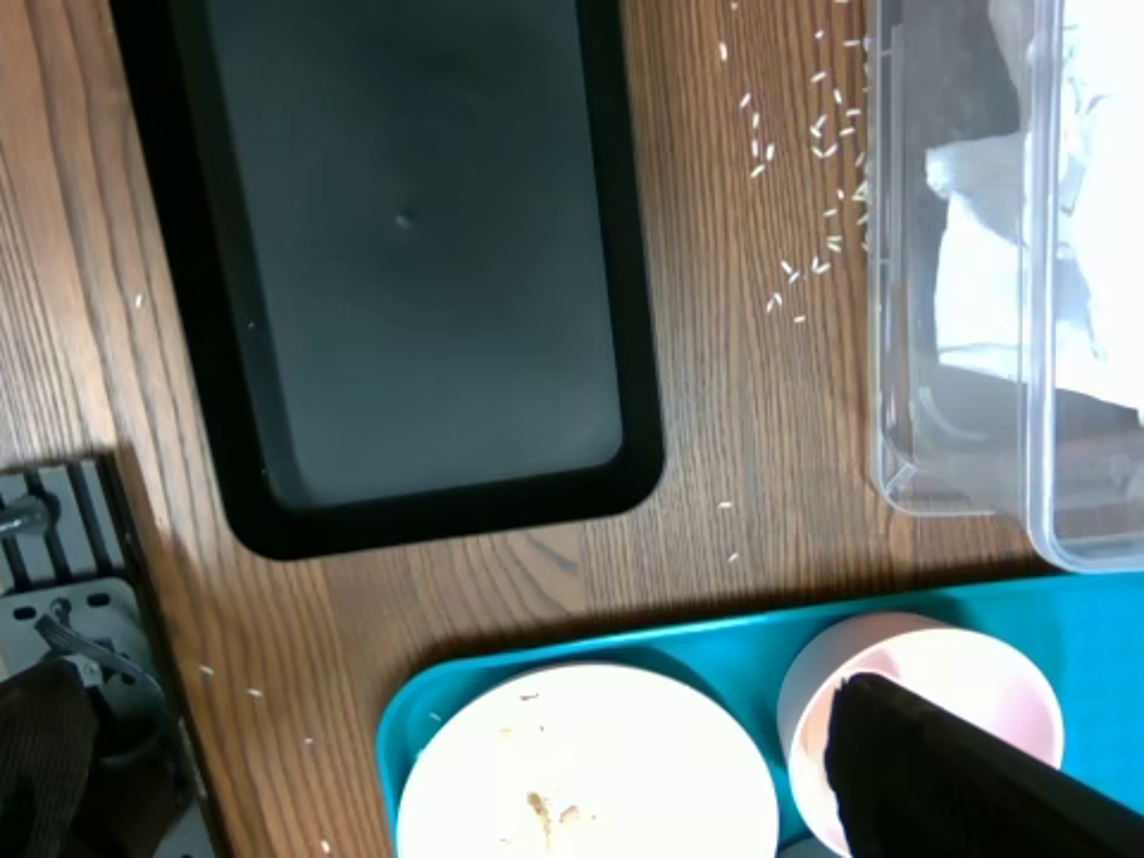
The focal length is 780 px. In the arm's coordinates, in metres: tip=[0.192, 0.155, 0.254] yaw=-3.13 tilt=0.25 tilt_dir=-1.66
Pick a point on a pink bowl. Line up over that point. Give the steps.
Pink bowl: pixel (954, 666)
Spot straight below the gripper: (447, 384)
Gap right in the image ≈ 0.226 m
Gap up in the image ≈ -0.119 m
Image right, in the arm's axes = (cos(yaw), sin(yaw)) = (cos(-3.13), sin(-3.13)) = (-1.000, -0.012)
Image up, in the arm's axes = (-sin(yaw), cos(yaw)) = (0.012, -1.000)
Move = gap right × image right + gap up × image up = 0.226 × (-1.000, -0.012) + (-0.119) × (0.012, -1.000) = (-0.227, 0.116) m
Goal = tip + move = (0.192, 0.155) + (-0.227, 0.116) = (-0.035, 0.271) m
Length of the move = √((-0.227)² + 0.116²) = 0.255 m
Lined up before the move (within 0.02 m)? 0.255 ≥ 0.02, so no
